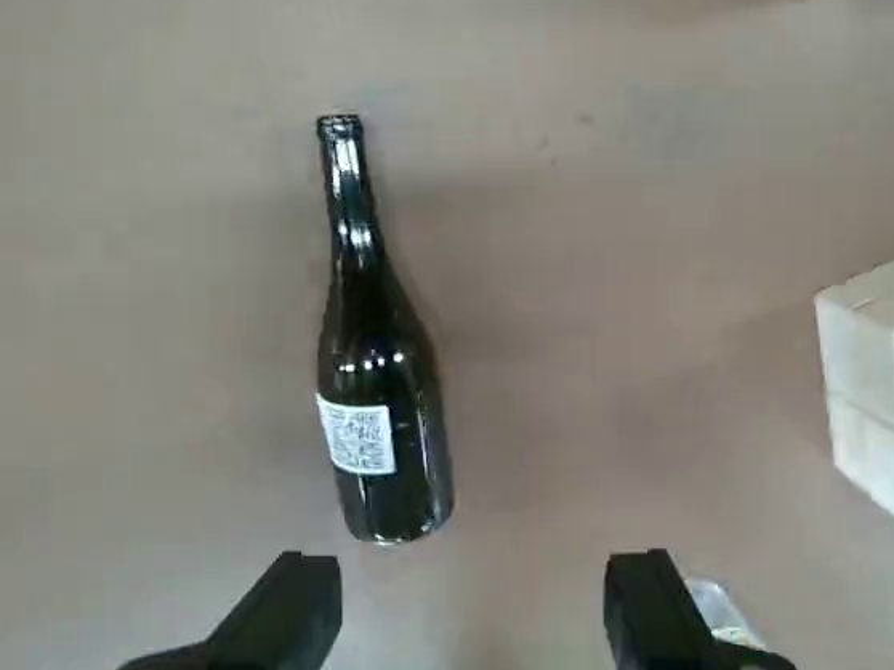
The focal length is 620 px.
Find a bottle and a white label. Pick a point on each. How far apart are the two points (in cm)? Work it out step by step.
Bottle: at (378, 390), depth ≈ 41.0 cm
White label: at (358, 433), depth ≈ 41.4 cm
Gap in the image plane ≈ 3.3 cm
Depth gap = 41.4 - 41.0 = 0.4 cm
Distance = √(gap in the image plane² + depth gap²) = √(3.3² + 0.4²) = 3.3 cm
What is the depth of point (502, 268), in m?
0.474
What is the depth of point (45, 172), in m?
0.388
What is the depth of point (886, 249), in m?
0.540
